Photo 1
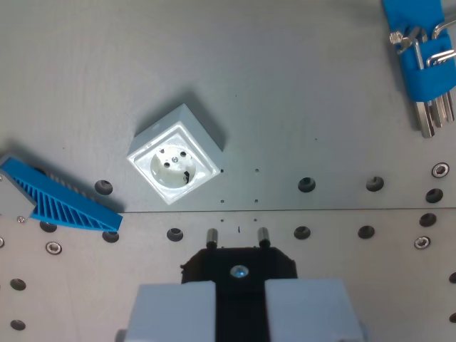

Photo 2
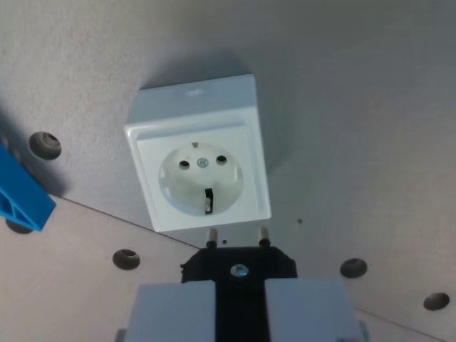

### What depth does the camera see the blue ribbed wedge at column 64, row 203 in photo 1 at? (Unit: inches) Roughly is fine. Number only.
16

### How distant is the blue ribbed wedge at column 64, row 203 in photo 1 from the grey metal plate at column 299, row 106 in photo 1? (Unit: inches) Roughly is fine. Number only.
9

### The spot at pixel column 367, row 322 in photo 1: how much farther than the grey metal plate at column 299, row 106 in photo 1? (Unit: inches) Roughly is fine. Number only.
5

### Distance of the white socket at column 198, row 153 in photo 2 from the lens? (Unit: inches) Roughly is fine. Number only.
8

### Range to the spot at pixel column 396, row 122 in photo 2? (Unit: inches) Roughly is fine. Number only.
9

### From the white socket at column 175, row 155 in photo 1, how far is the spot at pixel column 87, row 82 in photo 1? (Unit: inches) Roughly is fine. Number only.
4

